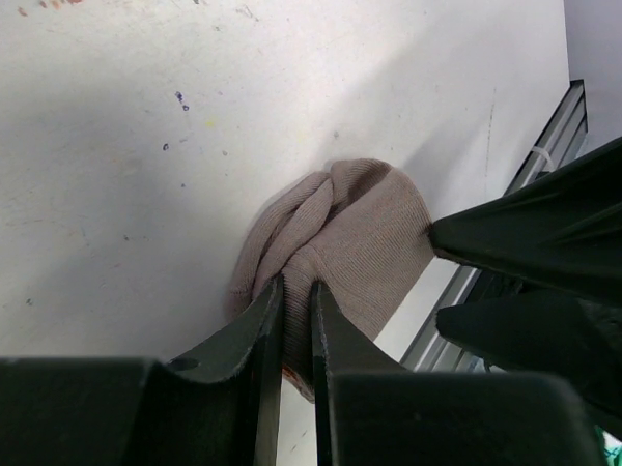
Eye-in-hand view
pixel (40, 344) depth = 107 mm.
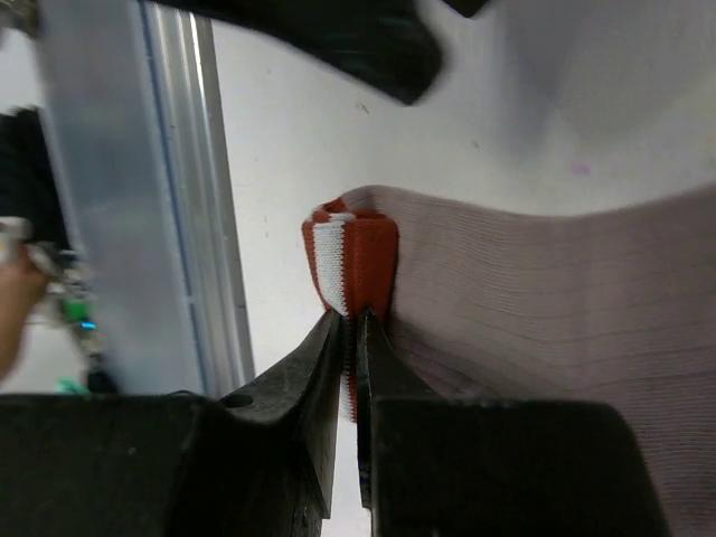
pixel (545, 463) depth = 31 mm.
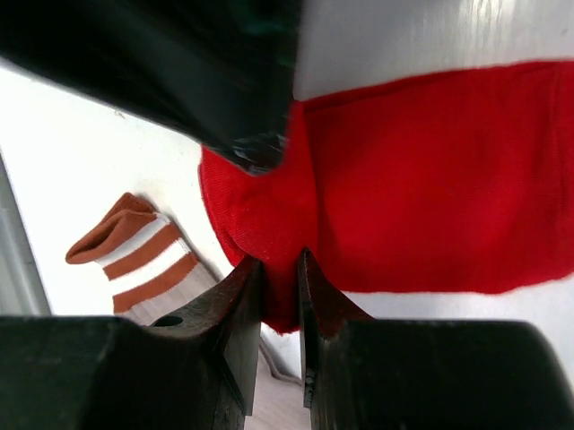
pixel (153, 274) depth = 200 mm.
